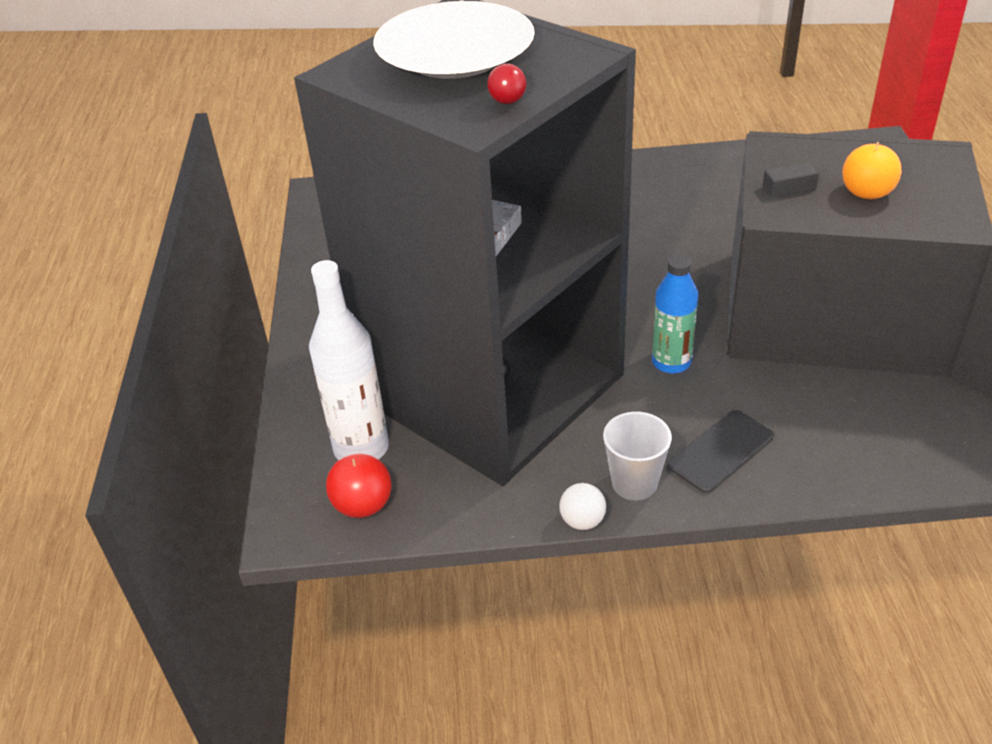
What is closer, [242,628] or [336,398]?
[336,398]

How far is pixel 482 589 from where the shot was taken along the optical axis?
2.263m

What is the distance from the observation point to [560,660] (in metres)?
2.128

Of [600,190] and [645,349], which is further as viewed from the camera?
[645,349]

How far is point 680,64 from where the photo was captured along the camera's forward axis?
395.2 centimetres

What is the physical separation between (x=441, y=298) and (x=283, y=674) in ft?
3.783

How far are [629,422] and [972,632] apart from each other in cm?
120.5

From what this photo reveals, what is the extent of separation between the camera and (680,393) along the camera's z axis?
1.477m

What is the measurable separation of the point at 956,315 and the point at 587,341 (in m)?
0.492

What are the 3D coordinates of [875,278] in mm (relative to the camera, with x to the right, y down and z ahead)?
(498, -123, 1384)

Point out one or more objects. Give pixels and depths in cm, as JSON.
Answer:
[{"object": "bottle", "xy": [345, 372], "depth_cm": 129.5}, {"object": "phone", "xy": [720, 450], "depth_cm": 138.2}]

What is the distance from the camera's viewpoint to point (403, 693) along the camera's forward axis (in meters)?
2.093

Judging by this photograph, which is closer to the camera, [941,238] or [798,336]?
[941,238]

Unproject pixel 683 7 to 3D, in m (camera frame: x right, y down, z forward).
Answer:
(0.734, -1.428, 4.142)

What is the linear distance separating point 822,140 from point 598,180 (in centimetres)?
41.6

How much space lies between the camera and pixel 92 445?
2648 millimetres

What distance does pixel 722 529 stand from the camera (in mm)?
1303

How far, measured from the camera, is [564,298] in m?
1.479
